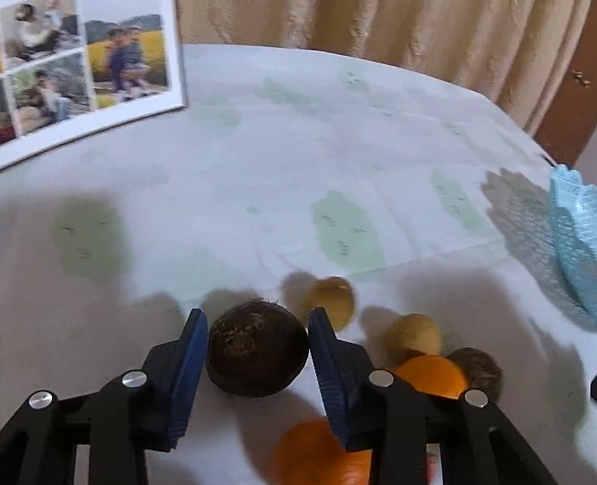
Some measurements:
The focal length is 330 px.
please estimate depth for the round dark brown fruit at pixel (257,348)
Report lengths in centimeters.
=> 11.7
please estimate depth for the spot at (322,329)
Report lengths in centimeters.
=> 10.8
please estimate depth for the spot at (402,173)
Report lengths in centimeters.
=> 26.2
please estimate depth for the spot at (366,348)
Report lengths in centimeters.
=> 15.4
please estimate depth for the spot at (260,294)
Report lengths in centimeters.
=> 16.1
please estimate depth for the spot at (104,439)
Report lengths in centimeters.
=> 5.1
